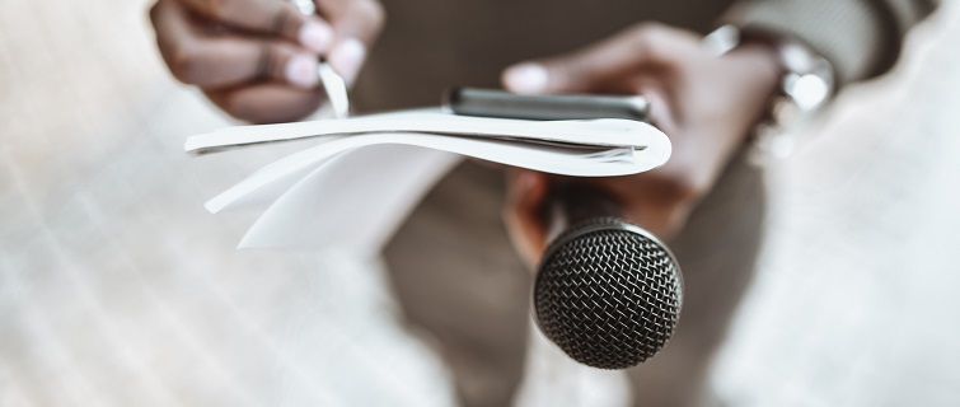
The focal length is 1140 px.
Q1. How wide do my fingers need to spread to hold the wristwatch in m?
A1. about 0.044 m

